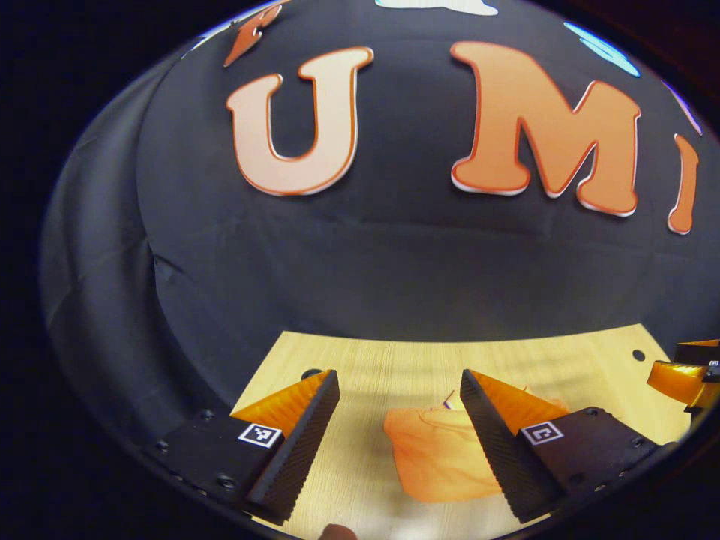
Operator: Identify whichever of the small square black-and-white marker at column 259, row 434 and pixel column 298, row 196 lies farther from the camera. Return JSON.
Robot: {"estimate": "pixel column 298, row 196"}
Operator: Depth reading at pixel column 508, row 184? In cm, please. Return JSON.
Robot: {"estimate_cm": 27.5}
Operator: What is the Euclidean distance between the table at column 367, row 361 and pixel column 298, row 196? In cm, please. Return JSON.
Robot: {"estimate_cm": 43.1}
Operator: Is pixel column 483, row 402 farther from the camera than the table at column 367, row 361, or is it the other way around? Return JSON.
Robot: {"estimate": "table at column 367, row 361"}
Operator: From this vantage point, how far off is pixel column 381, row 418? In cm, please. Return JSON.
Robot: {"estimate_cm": 37.6}
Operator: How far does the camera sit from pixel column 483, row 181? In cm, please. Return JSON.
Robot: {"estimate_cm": 28.6}
